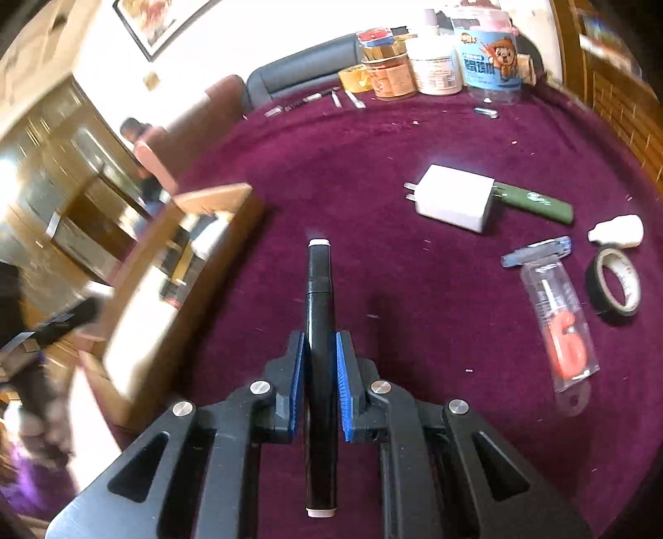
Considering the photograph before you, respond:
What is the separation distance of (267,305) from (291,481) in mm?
142

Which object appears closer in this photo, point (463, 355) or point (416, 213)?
point (463, 355)

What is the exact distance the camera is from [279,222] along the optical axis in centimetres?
27.3

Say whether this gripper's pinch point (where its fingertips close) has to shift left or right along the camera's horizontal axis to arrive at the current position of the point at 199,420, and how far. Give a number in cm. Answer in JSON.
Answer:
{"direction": "left", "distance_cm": 3.9}

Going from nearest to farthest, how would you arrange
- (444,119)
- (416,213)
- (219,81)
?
(416,213)
(444,119)
(219,81)

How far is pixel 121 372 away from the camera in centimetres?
24.5

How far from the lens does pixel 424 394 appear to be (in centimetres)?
12.7

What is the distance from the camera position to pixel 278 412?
0.069m

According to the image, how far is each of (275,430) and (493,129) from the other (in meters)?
0.363

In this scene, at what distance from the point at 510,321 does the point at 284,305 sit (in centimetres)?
16.9

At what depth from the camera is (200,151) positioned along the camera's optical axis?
1.335 meters

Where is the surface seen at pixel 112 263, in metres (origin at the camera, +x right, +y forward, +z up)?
(-2.294, 2.158, 0.100)

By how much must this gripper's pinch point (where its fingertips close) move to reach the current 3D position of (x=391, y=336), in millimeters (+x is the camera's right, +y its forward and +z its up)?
(46, 28, -5)

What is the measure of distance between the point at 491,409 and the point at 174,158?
5.299ft

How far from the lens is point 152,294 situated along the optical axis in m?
0.303

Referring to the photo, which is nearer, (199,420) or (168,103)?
(199,420)

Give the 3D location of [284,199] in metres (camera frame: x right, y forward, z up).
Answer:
(-0.041, 0.296, 0.087)

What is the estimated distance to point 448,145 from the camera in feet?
0.789

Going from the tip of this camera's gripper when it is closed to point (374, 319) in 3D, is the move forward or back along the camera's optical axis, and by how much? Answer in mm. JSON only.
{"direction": "forward", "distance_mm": 40}

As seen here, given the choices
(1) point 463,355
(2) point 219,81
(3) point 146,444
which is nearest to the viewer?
(3) point 146,444

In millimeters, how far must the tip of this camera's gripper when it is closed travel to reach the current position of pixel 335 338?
17

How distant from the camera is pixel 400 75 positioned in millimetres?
320

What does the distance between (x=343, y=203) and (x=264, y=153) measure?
255 millimetres

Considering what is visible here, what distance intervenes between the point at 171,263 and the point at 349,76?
50.9cm

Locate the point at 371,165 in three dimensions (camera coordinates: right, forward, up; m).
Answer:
(0.059, 0.269, 0.121)

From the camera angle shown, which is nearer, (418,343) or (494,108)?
(418,343)

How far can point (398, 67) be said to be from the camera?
1.016 ft
